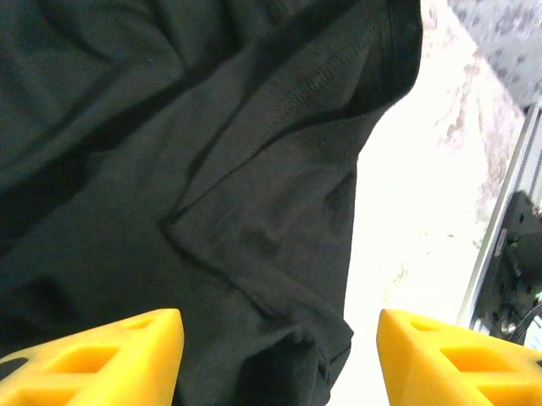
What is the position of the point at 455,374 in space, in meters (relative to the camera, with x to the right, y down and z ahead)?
(0.032, 0.030, 0.059)

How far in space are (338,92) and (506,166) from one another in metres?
0.378

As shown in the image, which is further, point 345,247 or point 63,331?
point 345,247

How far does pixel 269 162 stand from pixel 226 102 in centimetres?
4.0

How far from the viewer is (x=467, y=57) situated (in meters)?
0.456

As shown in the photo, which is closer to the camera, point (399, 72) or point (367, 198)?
point (399, 72)

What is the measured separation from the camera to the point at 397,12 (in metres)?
0.157

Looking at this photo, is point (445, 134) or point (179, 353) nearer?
point (179, 353)

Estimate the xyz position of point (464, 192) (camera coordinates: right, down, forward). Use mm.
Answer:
(213, -13, 372)

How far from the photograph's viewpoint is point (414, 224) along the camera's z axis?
31.5 centimetres

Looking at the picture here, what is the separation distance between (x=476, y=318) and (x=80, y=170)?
0.365 meters

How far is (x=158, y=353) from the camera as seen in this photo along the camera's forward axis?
3.03 inches

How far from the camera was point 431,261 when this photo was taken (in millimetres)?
315

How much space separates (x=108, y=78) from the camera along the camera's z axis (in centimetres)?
19.2

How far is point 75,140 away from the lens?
0.164m

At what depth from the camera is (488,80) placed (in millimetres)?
472

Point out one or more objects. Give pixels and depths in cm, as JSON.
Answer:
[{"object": "stitched hem", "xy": [322, 80], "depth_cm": 17.1}]

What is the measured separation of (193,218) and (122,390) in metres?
0.095
